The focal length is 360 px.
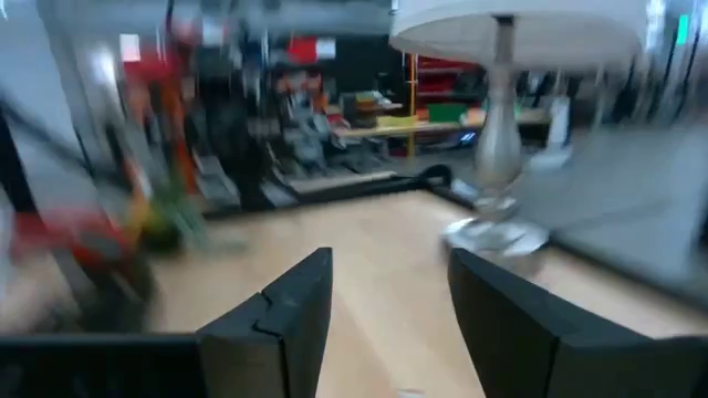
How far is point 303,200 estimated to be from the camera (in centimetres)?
71.4

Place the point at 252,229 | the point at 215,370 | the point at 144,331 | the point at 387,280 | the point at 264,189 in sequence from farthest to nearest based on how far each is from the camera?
the point at 264,189 > the point at 252,229 > the point at 387,280 > the point at 144,331 > the point at 215,370

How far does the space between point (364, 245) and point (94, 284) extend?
33.3 cm

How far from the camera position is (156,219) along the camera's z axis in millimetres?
506

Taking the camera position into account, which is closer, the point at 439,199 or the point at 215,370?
the point at 215,370

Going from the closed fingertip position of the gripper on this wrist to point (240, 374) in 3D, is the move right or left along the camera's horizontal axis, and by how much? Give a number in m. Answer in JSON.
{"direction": "left", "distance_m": 0.025}

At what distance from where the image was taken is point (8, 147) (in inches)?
20.71

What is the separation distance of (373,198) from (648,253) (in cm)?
217.0

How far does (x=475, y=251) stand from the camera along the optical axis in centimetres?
44.0

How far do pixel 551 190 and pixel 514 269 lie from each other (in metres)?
3.279

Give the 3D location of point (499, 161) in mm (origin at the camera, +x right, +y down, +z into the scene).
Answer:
(171, -46, 425)

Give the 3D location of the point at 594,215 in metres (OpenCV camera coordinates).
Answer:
(1.795, 0.107, 2.664)

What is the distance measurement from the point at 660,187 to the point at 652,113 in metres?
1.837

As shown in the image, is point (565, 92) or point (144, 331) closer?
point (144, 331)

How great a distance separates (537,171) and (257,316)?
14.014ft

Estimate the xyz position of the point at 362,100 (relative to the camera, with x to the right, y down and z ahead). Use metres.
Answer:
(0.050, -0.792, 2.805)

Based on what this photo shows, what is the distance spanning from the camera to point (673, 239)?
88.06 inches

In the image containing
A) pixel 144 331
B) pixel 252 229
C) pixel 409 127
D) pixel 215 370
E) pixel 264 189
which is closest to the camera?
pixel 215 370

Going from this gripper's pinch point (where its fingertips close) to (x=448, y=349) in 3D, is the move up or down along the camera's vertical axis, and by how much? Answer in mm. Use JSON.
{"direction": "down", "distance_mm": 118}

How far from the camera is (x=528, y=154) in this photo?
13.024 ft

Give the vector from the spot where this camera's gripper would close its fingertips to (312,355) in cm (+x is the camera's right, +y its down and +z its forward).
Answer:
(-2.0, 1.6, -3.0)

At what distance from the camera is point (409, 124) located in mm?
2432

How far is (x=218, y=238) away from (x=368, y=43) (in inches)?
168.39

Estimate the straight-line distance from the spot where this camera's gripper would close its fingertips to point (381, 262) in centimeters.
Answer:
38.6

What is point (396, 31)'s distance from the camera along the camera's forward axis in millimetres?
383

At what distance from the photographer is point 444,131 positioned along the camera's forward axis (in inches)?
98.89

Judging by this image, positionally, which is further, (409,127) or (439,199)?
(409,127)
